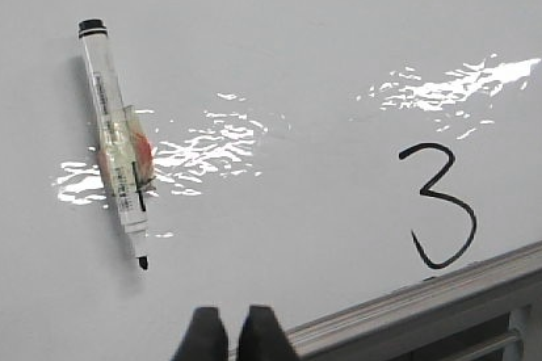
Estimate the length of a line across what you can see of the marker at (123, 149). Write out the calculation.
Actual span ≈ 13.3 cm
Edges: (103, 23), (142, 268)
Apparent span = sqrt((142 - 103)^2 + (268 - 23)^2) = 248 px
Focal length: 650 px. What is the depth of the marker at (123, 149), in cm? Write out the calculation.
Depth = focal length * actual span / apparent span = 650 * 13.3 / 248 = 34.9 cm
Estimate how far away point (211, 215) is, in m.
0.379
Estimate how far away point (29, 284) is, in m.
0.346
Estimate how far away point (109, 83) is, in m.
0.345
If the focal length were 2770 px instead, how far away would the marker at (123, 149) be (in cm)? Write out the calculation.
Depth = focal length * actual span / apparent span = 2770 * 13.3 / 248 = 148.6 cm
